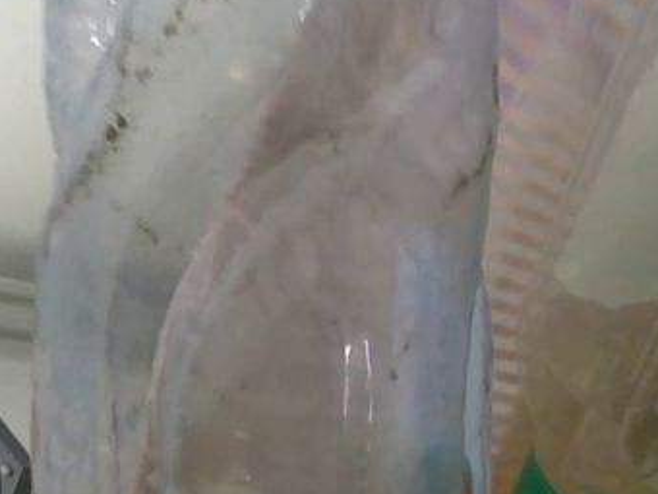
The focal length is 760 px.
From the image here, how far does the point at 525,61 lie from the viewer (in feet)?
0.50

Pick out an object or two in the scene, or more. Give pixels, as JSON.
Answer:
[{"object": "clear bottle", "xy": [254, 316]}]

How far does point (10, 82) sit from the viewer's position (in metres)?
0.40

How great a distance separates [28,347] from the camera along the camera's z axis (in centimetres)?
43.6

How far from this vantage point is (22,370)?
0.43 metres
